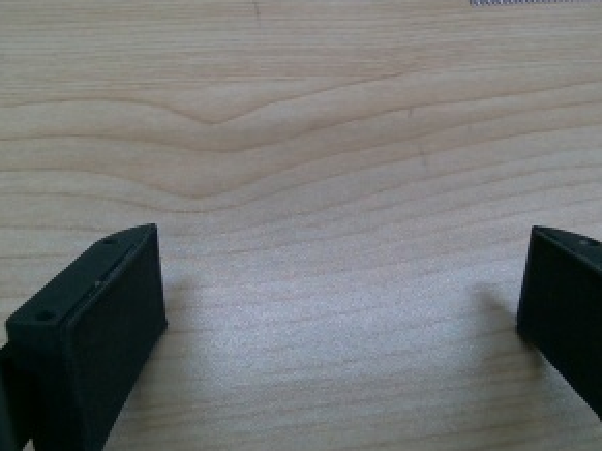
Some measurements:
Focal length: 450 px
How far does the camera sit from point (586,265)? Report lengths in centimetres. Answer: 7 centimetres
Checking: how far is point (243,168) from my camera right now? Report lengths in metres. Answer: 0.12 metres
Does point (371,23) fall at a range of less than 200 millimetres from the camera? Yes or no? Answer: yes
